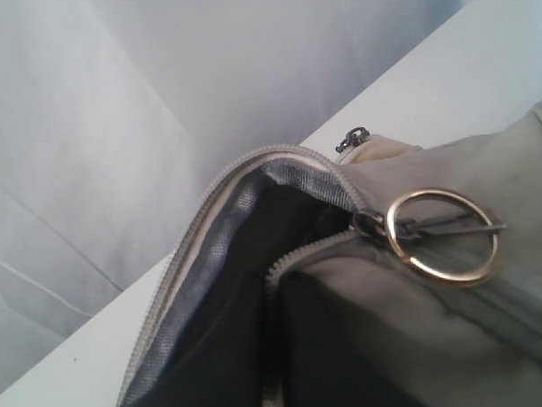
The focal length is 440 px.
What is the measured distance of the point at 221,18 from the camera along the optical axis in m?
0.40

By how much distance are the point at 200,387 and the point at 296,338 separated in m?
0.02

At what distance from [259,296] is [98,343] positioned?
1.140 ft

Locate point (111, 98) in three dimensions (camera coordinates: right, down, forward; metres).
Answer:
(-0.140, -0.092, 0.380)

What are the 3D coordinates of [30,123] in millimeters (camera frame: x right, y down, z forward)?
(-197, -65, 357)

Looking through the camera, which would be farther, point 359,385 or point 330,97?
point 330,97

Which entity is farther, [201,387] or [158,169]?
[158,169]

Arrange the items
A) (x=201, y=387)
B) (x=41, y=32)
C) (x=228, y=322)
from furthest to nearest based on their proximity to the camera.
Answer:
1. (x=41, y=32)
2. (x=228, y=322)
3. (x=201, y=387)

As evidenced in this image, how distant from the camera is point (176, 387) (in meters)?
0.07

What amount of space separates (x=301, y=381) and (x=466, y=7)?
2.122 ft

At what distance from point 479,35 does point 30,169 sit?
20.28 inches

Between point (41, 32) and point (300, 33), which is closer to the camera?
point (41, 32)

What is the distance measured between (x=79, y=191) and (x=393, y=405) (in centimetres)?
39.8

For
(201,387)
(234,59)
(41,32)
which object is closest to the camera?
(201,387)

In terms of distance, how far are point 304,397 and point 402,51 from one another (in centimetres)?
56.8

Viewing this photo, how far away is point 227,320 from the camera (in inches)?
3.55

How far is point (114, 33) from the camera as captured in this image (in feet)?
1.16

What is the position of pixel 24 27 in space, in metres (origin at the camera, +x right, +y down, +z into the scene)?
(-0.183, -0.131, 0.321)

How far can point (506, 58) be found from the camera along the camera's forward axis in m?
0.49

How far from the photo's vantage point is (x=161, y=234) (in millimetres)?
482

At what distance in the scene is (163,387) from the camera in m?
0.07

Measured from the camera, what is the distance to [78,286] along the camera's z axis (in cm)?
45.9

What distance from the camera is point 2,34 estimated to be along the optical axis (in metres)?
0.32
